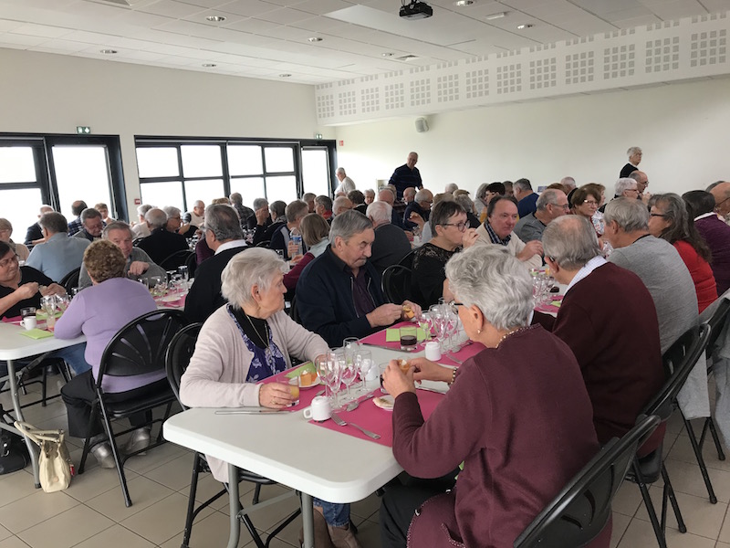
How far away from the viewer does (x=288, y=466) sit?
1.55 m

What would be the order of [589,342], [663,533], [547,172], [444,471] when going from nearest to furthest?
[444,471] < [589,342] < [663,533] < [547,172]

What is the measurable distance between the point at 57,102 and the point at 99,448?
7.11 meters

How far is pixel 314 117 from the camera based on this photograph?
12.7 m

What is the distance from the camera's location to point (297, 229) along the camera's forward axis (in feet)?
19.0

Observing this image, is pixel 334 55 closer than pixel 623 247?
No

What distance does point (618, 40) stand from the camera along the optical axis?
8.61 m

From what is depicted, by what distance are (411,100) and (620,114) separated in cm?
385

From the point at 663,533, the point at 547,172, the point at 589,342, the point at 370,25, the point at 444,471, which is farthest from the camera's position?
the point at 547,172

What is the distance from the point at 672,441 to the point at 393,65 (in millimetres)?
8760

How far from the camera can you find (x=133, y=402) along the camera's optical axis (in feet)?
9.89

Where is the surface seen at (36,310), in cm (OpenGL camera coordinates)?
(-203, -23, -350)

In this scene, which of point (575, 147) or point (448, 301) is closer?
point (448, 301)

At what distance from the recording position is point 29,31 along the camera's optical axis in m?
7.14

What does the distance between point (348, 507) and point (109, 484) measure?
156 cm

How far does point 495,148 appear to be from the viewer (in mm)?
11070

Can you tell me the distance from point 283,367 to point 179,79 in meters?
9.17

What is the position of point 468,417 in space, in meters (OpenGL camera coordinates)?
(0.25, -0.35, -1.39)

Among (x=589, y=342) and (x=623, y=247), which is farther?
(x=623, y=247)

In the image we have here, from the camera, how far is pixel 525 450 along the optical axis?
4.51 feet

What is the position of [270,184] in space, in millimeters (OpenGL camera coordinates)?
(-2059, 1959, -12352)

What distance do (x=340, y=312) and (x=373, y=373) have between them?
986mm

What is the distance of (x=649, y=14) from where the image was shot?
7637mm
